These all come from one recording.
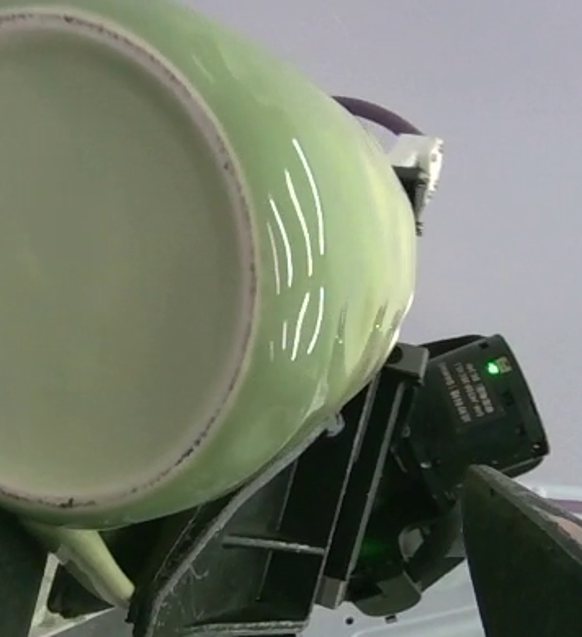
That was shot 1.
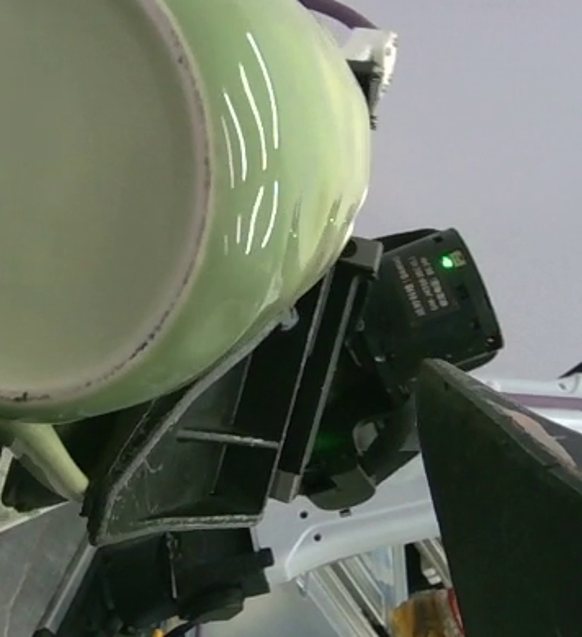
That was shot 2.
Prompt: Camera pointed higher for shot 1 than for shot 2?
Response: yes

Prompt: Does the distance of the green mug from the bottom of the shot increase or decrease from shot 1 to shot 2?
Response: increase

